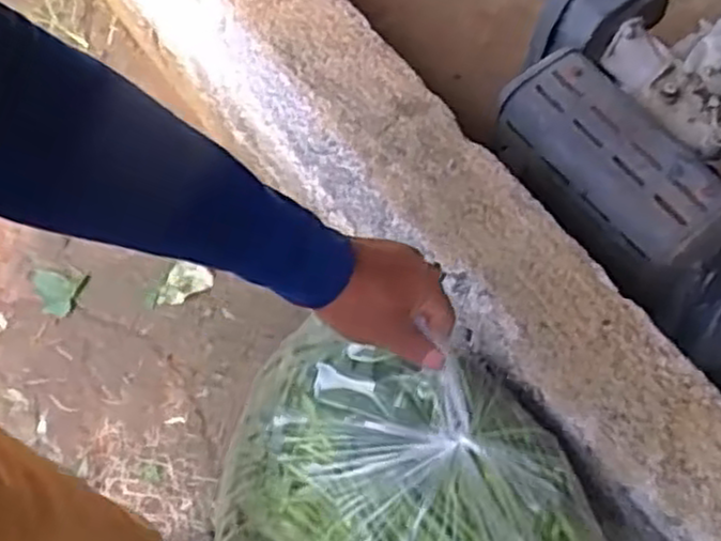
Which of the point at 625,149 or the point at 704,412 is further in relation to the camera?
the point at 625,149

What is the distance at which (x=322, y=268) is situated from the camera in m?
0.49

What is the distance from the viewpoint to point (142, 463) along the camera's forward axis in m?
1.26

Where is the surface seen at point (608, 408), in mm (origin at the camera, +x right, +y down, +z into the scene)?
(195, 109, 616)

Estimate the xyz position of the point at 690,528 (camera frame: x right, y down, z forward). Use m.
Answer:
(0.248, 0.194, 0.585)

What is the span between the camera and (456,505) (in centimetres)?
56.5

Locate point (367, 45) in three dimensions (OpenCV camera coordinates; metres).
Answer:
(0.007, -0.222, 0.774)

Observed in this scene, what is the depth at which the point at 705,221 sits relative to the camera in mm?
750

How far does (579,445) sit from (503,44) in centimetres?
97.0

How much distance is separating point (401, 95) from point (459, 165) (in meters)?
0.09

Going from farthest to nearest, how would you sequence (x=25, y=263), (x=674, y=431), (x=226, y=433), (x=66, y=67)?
(x=25, y=263)
(x=226, y=433)
(x=674, y=431)
(x=66, y=67)

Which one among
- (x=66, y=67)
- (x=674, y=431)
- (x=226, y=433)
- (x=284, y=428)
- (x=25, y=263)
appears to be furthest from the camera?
(x=25, y=263)

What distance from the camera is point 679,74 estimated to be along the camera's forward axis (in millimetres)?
874

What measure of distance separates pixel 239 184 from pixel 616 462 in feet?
1.20

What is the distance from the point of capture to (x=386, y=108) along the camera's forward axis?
0.75 metres

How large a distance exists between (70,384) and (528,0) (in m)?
1.06

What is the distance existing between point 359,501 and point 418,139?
0.33m

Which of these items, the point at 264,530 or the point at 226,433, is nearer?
the point at 264,530

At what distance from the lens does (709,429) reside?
0.60 metres

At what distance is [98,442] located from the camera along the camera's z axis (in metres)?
1.27

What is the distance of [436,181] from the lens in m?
0.71

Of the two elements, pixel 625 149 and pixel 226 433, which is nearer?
pixel 625 149

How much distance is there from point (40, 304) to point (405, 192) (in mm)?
930
